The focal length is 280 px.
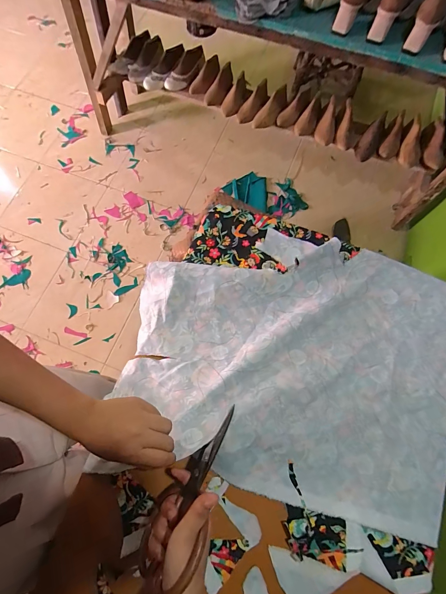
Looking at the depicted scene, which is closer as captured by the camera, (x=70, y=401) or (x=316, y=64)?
(x=70, y=401)

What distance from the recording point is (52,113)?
61.68 inches

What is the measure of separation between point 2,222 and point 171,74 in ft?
3.276

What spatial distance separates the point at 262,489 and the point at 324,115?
1322 mm

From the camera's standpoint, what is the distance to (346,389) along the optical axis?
0.434 m

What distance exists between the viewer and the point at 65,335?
3.692 ft

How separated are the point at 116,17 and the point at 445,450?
4.867 ft

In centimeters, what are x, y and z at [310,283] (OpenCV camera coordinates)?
(14.6, -1.6, 50.7)

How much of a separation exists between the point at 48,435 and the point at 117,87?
1603 mm

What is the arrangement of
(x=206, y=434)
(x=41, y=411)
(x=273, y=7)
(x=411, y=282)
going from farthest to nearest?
1. (x=273, y=7)
2. (x=411, y=282)
3. (x=206, y=434)
4. (x=41, y=411)

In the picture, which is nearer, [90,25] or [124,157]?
[90,25]

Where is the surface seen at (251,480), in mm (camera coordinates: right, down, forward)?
(39, 260, 375)

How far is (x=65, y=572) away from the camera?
12.82 inches

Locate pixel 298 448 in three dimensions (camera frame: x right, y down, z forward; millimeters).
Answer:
(105, 219, 390)

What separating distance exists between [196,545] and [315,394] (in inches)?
10.00

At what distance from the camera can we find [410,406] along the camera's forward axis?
439 millimetres

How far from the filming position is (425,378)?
17.98 inches

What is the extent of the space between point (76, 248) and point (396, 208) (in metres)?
1.489

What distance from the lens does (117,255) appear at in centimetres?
128.6

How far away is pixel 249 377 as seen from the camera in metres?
0.412

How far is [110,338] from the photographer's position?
3.750 feet

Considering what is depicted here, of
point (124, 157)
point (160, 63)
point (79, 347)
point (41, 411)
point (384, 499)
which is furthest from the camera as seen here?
point (124, 157)

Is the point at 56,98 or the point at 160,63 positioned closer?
the point at 160,63
